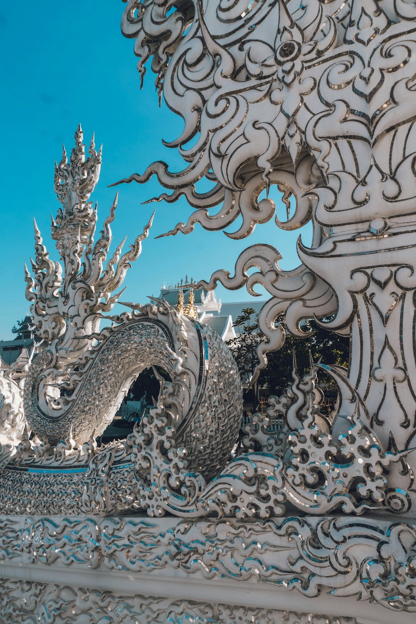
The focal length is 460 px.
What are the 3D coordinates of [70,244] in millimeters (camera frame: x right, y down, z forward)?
(-1211, -590, 4012)

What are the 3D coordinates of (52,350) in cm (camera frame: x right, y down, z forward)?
(-123, 30, 360)

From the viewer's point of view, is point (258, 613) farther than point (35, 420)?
No

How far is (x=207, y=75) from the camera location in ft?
8.12

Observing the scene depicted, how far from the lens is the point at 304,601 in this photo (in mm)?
1704

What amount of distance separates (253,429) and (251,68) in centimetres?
191

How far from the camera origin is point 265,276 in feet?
7.46

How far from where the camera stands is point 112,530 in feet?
6.95

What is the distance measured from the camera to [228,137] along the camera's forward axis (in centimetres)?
234

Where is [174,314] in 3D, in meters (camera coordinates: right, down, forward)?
(-0.18, 0.01, 2.46)

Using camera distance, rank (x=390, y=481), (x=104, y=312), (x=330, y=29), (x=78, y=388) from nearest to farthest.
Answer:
(x=390, y=481) < (x=330, y=29) < (x=78, y=388) < (x=104, y=312)

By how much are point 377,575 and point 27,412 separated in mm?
2509

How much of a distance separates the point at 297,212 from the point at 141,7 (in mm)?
1680

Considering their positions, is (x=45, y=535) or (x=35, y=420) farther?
(x=35, y=420)

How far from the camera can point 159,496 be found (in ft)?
6.70

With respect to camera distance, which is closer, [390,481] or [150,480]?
[390,481]

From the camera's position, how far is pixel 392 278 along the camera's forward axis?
6.21ft

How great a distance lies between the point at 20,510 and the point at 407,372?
89.4 inches

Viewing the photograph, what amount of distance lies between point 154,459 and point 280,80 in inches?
74.6

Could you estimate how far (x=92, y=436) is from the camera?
9.93ft

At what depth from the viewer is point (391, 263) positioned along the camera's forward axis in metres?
1.89

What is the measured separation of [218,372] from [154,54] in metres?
1.94

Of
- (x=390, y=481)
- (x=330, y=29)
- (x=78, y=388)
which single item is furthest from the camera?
(x=78, y=388)
